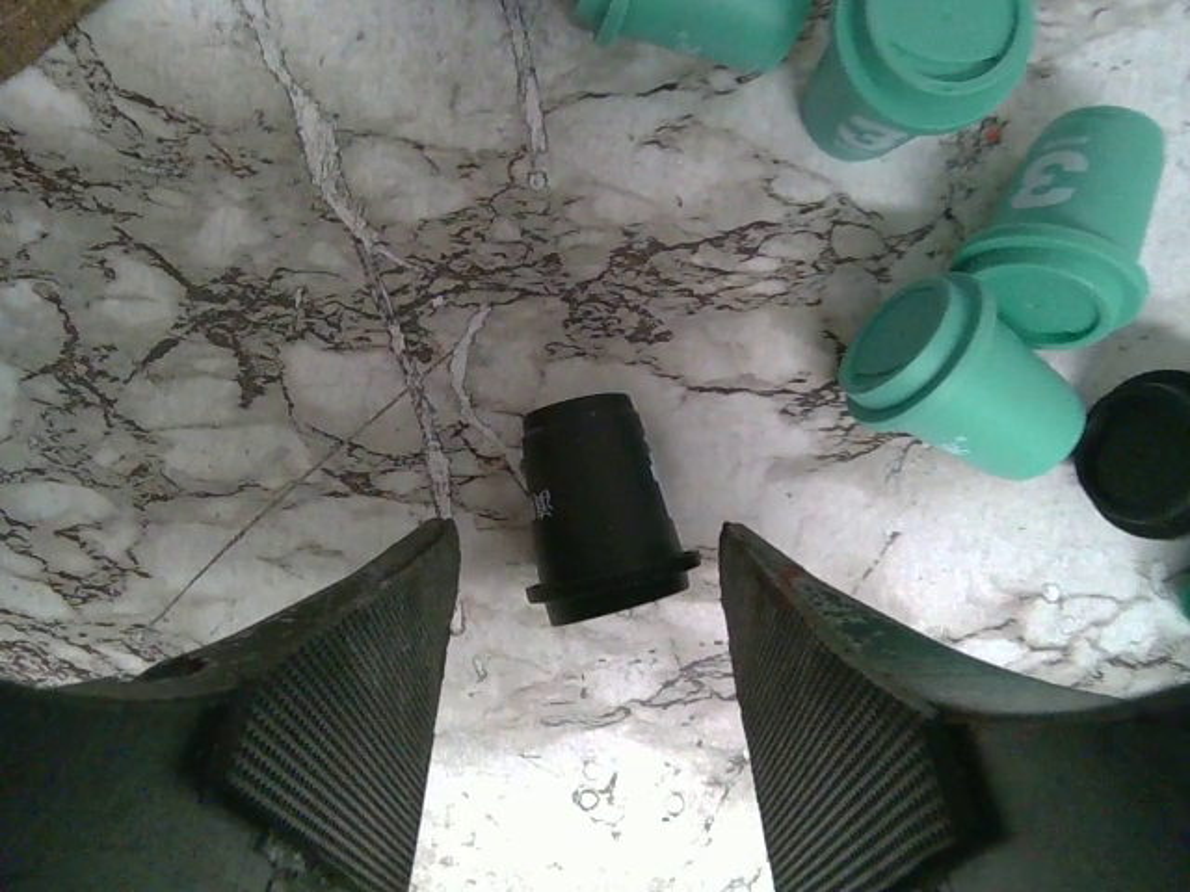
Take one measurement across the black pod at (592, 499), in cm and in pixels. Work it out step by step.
True span ≈ 4.2 cm
Opposite edges: (567, 402), (622, 609)
Apparent span = sqrt((622 - 567)^2 + (609 - 402)^2) = 214 px
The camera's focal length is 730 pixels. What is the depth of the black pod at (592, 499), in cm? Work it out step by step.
Distance = focal length * true span / apparent span = 730 * 4.2 / 214 = 14.3 cm
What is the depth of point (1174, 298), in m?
0.17
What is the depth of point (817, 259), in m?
0.17
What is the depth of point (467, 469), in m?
0.17
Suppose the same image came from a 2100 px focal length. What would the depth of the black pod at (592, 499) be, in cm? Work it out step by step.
Distance = focal length * true span / apparent span = 2100 * 4.2 / 214 = 41.2 cm
